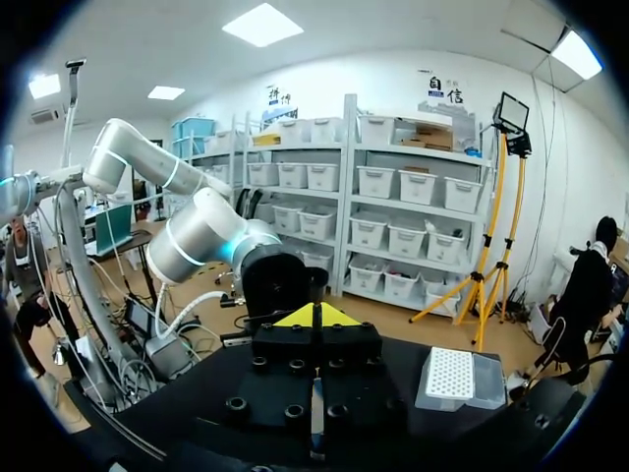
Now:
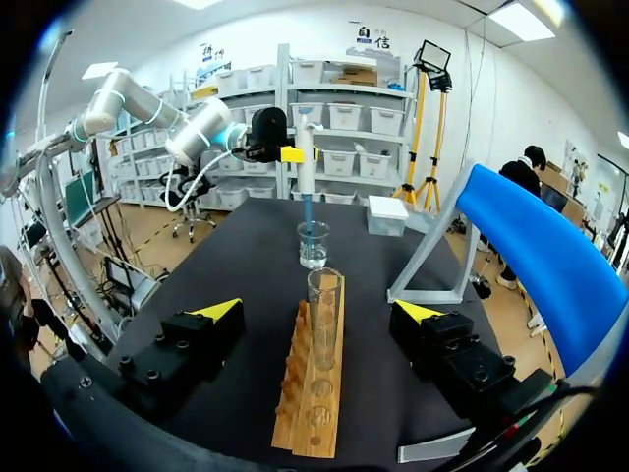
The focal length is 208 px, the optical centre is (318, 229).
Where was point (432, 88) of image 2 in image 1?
[510, 153]
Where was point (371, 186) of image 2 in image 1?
[437, 270]
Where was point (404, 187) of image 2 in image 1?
[473, 275]
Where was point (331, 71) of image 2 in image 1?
[403, 129]
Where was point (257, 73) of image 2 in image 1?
[322, 126]
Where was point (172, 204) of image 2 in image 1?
hidden
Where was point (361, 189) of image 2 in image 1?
[426, 271]
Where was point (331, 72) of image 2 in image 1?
[403, 130]
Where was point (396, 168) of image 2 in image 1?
[466, 248]
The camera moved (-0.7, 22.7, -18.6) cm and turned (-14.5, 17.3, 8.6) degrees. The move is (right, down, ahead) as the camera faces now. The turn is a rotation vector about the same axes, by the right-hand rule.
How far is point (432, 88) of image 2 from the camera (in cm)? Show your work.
Same point in image 1: (510, 153)
Lens distortion: too large to triangulate
Depth by eye ~ 145.2 cm
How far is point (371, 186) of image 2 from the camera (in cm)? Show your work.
Same point in image 1: (437, 270)
Lens distortion: too large to triangulate
Depth by eye ~ 209.5 cm
